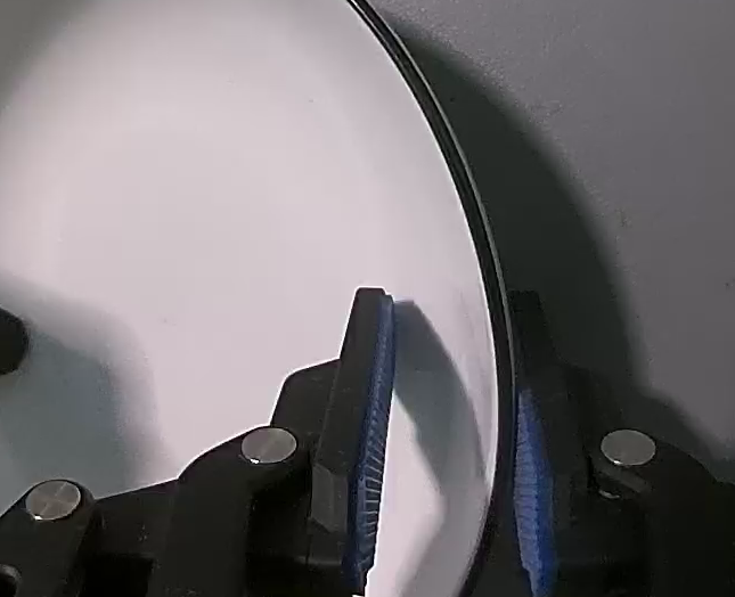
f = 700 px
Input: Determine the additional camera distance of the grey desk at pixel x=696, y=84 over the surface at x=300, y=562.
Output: Roughly 3.8 centimeters.
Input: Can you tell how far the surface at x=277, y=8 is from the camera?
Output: 12.4 centimeters or so.
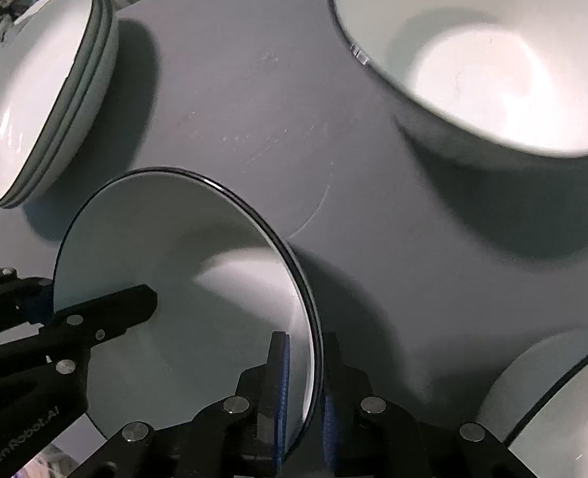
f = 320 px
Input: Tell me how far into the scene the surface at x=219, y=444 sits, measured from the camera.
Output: The camera is 5.9 centimeters from the surface at x=219, y=444.
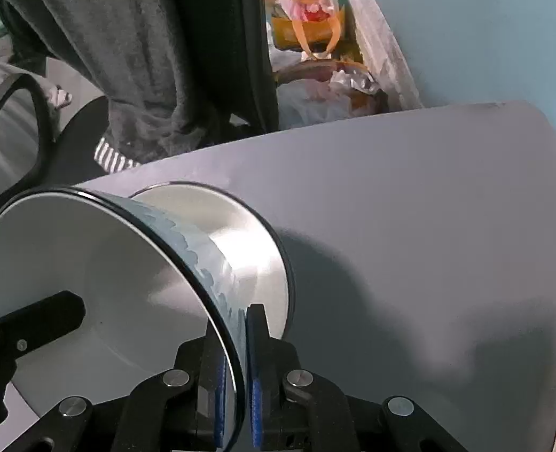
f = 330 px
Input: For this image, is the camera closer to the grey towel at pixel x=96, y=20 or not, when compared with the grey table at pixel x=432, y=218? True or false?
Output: false
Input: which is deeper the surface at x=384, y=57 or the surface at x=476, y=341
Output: The surface at x=384, y=57, it's more distant.
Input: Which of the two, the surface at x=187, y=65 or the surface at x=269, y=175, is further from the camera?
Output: The surface at x=187, y=65, it's more distant.
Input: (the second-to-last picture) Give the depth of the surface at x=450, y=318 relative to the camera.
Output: It's about 14.6 centimeters away.
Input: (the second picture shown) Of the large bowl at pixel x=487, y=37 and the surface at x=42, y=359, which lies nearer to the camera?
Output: It's the surface at x=42, y=359.
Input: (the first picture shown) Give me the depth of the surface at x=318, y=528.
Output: 7.8 centimeters from the camera.
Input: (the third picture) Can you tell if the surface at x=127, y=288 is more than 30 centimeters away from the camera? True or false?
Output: false
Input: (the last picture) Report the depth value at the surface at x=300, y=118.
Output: Maybe 64.5 centimeters.
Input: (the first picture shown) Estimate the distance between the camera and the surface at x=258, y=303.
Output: 15.2 centimeters.
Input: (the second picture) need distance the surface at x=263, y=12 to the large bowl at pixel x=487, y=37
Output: Straight line: 13.1 centimeters.
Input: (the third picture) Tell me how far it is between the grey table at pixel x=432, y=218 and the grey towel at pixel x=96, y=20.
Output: Best guess: 38.0 centimeters.
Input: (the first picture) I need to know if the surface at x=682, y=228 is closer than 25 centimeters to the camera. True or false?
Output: true
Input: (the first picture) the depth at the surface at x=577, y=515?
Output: Estimated at 7.4 centimeters.
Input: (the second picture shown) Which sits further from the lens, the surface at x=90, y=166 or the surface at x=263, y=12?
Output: The surface at x=90, y=166.
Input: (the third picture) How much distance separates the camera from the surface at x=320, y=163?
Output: It's roughly 21.4 centimeters from the lens.
